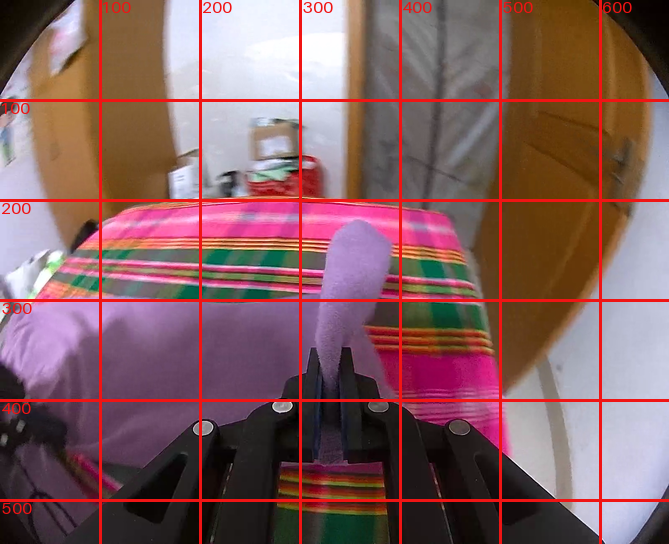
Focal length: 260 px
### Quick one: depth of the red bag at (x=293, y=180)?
approximately 934 millimetres

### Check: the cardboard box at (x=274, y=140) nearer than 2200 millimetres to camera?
yes

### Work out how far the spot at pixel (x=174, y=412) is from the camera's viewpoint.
approximately 163 millimetres

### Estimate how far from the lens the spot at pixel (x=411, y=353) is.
approximately 212 millimetres

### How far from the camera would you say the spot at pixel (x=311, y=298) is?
approximately 252 millimetres

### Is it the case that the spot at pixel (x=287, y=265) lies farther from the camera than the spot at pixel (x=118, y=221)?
no

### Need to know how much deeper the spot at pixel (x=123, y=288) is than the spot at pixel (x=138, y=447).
approximately 139 millimetres

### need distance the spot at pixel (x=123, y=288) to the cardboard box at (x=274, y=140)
approximately 916 millimetres

